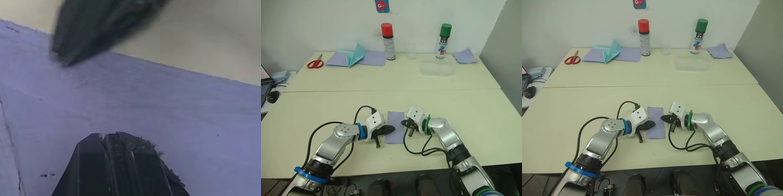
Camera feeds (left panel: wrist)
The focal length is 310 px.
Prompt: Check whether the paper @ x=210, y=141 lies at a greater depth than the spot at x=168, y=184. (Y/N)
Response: Y.

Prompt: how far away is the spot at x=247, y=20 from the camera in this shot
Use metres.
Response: About 0.140m.

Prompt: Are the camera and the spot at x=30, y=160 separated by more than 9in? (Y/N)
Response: N.

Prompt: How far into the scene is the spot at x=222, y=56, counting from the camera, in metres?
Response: About 0.126m.

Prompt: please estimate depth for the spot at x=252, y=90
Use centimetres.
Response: About 11.8cm.

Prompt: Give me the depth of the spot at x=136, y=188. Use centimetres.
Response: About 6.4cm.

